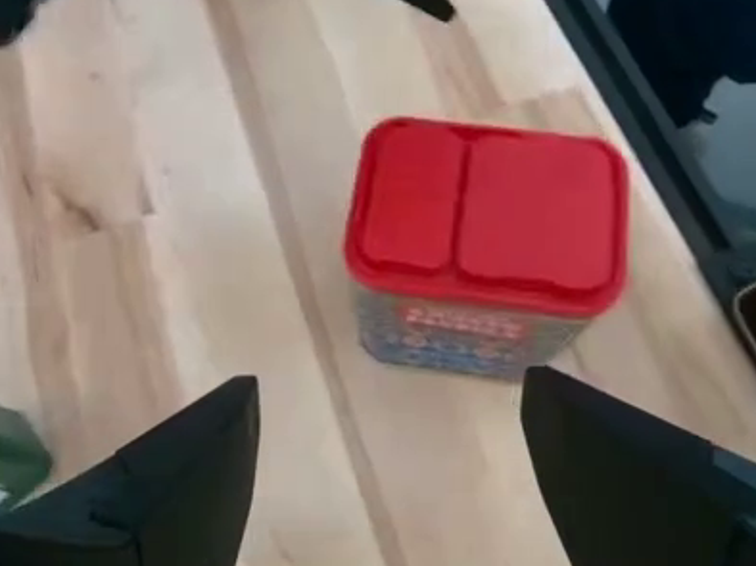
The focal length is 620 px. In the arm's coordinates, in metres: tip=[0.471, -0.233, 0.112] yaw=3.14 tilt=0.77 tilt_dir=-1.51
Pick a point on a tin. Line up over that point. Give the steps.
Tin: at (490, 248)
Going straight down, the gripper lands at: (387, 484)
Error right in the image ≈ 0.024 m
Error up in the image ≈ 0.040 m
Image right, in the arm's axes = (cos(yaw), sin(yaw)) = (cos(3.14), sin(3.14)) = (-1.000, 0.002)
Image up, in the arm's axes = (-sin(yaw), cos(yaw)) = (-0.002, -1.000)
Move = error right × image right + error up × image up = 0.024 × (-1.000, 0.002) + 0.040 × (-0.002, -1.000) = (-0.024, -0.040) m
New position = tip + move = (0.471, -0.233) + (-0.024, -0.040) = (0.447, -0.273) m
Length of the move = √((-0.024)² + (-0.040)²) = 0.047 m
Lined up before moving (within 0.02 m)? 0.047 ≥ 0.02, so no
